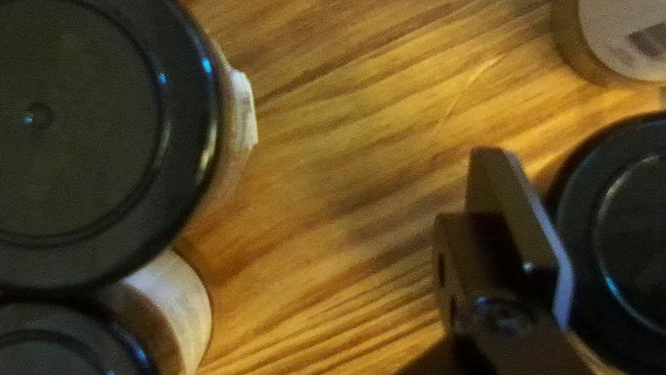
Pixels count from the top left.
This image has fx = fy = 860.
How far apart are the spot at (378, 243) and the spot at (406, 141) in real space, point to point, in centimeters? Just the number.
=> 3.1
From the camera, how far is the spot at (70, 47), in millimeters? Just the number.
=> 128
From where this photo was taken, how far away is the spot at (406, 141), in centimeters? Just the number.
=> 25.1
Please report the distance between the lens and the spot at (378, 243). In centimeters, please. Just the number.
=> 25.1
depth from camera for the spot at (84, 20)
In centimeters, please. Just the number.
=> 12.8
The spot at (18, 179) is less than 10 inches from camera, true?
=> Yep.
